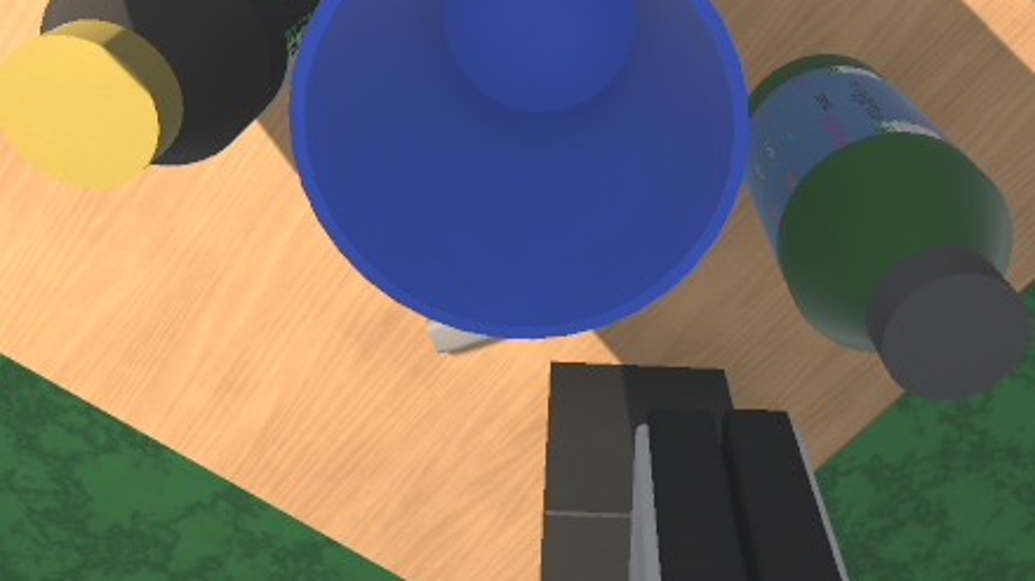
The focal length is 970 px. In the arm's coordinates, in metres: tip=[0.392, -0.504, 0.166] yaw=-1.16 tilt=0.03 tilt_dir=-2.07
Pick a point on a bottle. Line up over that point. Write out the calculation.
Bottle: at (883, 226)
Spot straight below the gripper: (623, 39)
Offset right in the image ≈ 0.053 m
Offset up in the image ≈ -0.016 m
Image right, in the arm's axes = (cos(yaw), sin(yaw)) = (cos(-1.16), sin(-1.16)) = (0.399, -0.917)
Image up, in the arm's axes = (-sin(yaw), cos(yaw)) = (0.917, 0.399)
Move = offset right * image right + offset up * image up = 0.053 * (0.399, -0.917) + (-0.016) * (0.917, 0.399) = (0.006, -0.055) m
New position = tip + move = (0.392, -0.504) + (0.006, -0.055) = (0.398, -0.559) m
Distance to move = sqrt(0.006^2 + (-0.055)^2) = 0.055 m
Lined up to begin with (within 0.02 m)? 0.055 >= 0.02, so no
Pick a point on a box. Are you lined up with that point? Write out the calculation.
Box: at (601, 506)
Spot straight below the gripper: (623, 39)
Offset right in the image ≈ -0.006 m
Offset up in the image ≈ -0.116 m
Image right, in the arm's axes = (cos(yaw), sin(yaw)) = (cos(-1.16), sin(-1.16)) = (0.399, -0.917)
Image up, in the arm's axes = (-sin(yaw), cos(yaw)) = (0.917, 0.399)
Move = offset right * image right + offset up * image up = -0.006 * (0.399, -0.917) + (-0.116) * (0.917, 0.399) = (-0.109, -0.041) m
New position = tip + move = (0.392, -0.504) + (-0.109, -0.041) = (0.283, -0.545) m
Distance to move = sqrt((-0.109)^2 + (-0.041)^2) = 0.116 m
Lined up (within 0.02 m)? 0.116 >= 0.02, so no
